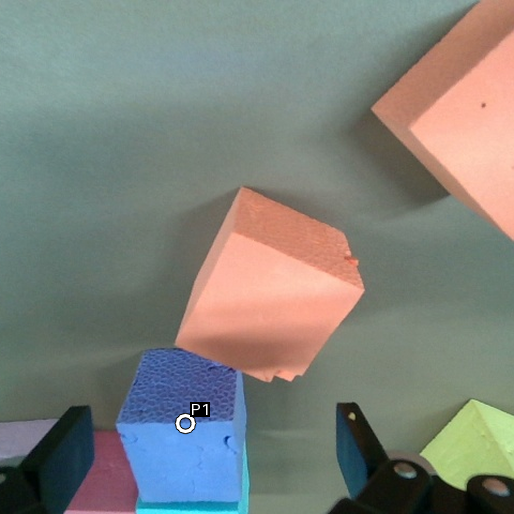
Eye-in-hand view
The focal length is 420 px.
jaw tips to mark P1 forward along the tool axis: 3.6 centimetres
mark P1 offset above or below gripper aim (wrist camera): down 2.5 centimetres
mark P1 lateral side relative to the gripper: left
